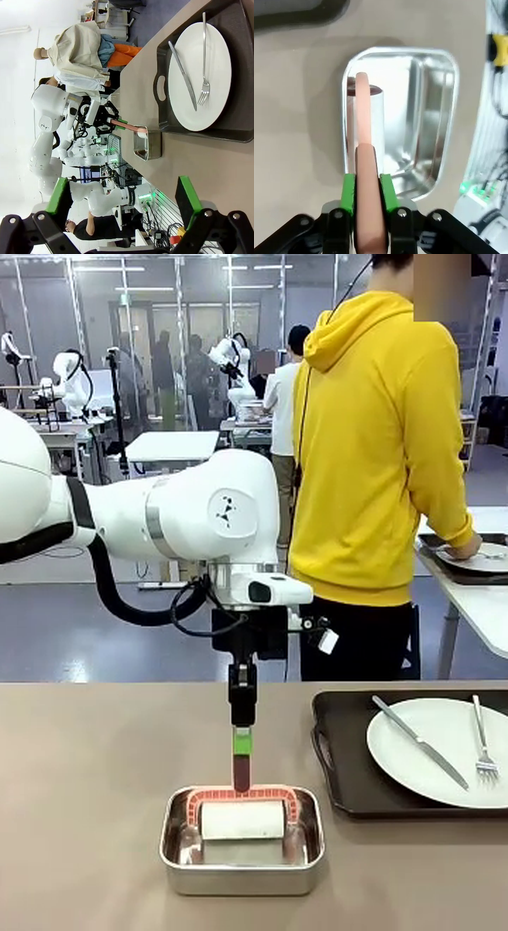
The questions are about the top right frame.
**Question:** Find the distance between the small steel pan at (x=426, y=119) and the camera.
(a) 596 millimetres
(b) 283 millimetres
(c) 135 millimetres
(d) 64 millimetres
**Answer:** b

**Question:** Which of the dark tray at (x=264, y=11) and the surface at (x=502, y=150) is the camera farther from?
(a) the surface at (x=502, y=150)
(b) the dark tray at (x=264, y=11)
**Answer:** a

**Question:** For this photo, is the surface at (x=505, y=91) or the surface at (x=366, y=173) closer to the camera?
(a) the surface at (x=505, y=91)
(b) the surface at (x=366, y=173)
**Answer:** b

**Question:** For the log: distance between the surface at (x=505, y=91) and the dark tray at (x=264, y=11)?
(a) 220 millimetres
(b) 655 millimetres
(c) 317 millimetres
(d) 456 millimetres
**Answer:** b

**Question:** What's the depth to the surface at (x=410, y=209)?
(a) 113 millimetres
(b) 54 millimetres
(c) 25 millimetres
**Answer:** a

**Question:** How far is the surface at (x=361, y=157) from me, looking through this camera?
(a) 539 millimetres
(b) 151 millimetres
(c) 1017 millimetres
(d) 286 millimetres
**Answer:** b

